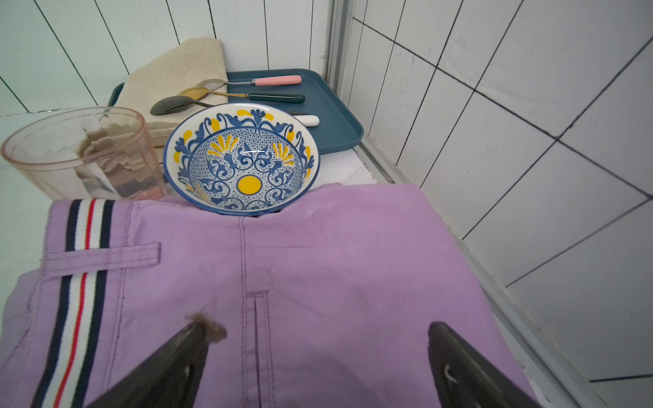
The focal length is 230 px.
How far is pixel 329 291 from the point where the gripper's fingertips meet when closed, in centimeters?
7.1

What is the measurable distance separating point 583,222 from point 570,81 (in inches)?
4.38

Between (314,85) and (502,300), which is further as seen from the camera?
(314,85)

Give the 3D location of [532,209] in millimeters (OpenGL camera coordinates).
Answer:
(211, -6, -227)

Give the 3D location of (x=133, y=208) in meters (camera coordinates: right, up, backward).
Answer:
(-0.125, -0.003, -0.153)

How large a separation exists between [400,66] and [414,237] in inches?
10.08

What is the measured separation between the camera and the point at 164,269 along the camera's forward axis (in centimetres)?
14.4

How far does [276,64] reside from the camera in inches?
16.61

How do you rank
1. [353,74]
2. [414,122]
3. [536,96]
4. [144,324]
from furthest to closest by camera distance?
[353,74] > [414,122] > [536,96] > [144,324]

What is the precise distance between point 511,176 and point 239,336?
28.7cm

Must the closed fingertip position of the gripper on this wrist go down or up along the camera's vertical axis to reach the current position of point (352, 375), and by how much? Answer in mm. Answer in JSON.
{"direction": "down", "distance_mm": 44}

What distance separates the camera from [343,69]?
448 mm

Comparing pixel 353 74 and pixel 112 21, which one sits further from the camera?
pixel 353 74

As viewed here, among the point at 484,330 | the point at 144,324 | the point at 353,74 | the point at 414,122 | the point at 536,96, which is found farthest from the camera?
the point at 353,74

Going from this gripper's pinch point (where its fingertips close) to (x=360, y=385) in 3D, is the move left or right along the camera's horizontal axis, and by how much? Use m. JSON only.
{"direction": "right", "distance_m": 0.022}

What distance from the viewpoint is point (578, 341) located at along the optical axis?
0.215 meters

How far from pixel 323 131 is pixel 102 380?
12.33 inches

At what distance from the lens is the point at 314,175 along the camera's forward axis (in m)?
0.194

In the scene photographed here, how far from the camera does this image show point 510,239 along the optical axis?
0.825 ft

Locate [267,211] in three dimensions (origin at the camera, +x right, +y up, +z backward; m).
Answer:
(-0.043, -0.006, -0.186)

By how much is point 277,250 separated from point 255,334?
0.055 m

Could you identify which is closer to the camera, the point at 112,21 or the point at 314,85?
the point at 112,21

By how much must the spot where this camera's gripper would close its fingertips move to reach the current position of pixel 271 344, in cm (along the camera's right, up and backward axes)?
(-3.1, -2.9, -4.4)

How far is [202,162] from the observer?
217mm

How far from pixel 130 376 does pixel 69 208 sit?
0.131m

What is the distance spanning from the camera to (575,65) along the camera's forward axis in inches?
7.25

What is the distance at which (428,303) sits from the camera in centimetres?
17.3
